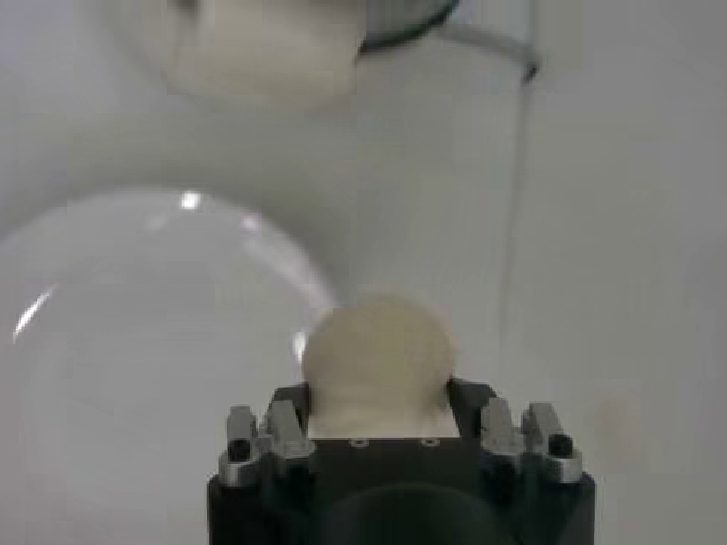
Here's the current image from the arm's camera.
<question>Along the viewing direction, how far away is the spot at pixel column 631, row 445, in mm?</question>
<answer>628 mm.</answer>
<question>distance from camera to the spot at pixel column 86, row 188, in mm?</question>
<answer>Around 378 mm.</answer>
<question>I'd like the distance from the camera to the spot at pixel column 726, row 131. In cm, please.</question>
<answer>The camera is 71.1 cm from the spot at pixel column 726, row 131.</answer>
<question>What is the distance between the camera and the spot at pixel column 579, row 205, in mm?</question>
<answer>About 591 mm from the camera.</answer>
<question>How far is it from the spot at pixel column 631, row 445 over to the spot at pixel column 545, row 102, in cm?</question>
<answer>My estimate is 44.7 cm.</answer>
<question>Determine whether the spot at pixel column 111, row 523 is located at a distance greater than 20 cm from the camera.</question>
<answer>Yes.</answer>
